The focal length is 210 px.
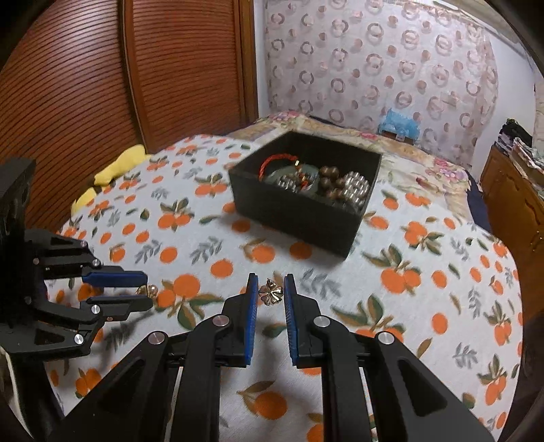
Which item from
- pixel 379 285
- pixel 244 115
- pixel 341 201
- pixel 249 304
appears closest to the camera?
pixel 249 304

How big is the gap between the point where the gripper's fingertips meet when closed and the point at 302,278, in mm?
51

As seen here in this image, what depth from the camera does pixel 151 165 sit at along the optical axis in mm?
348

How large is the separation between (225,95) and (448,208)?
4.291 ft

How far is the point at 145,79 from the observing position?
1.921 feet

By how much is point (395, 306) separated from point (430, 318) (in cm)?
3.9

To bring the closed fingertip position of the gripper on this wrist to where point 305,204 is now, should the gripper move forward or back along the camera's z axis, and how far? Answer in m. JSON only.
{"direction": "forward", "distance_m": 0.037}

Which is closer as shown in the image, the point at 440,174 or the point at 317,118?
the point at 440,174

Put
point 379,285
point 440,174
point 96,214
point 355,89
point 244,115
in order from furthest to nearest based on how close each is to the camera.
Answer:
point 355,89 > point 244,115 > point 440,174 > point 96,214 > point 379,285

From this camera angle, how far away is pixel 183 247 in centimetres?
20.3

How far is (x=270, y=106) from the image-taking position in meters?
2.067

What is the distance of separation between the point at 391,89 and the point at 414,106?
26.2 centimetres

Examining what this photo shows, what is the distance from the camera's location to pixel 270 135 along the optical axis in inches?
42.12

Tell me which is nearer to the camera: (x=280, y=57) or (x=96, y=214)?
(x=96, y=214)

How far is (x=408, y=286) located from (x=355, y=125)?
2042mm

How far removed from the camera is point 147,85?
0.614 metres

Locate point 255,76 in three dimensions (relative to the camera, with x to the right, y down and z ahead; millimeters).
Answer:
(-158, -1604, 1772)

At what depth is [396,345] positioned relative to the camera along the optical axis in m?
0.058

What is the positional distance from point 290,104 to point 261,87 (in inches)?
15.18

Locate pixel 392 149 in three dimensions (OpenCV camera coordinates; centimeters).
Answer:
(72.1, -47.5, 102.3)

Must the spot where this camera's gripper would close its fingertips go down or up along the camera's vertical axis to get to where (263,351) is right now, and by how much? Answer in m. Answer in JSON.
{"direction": "down", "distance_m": 0.051}

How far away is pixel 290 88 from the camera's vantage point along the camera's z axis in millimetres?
1807

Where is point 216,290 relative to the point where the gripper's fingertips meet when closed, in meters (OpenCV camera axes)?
(-0.047, 0.015, 0.040)

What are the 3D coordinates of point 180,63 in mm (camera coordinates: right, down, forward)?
(-426, -779, 684)

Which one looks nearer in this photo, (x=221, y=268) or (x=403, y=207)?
(x=221, y=268)

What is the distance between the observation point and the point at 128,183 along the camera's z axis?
310mm
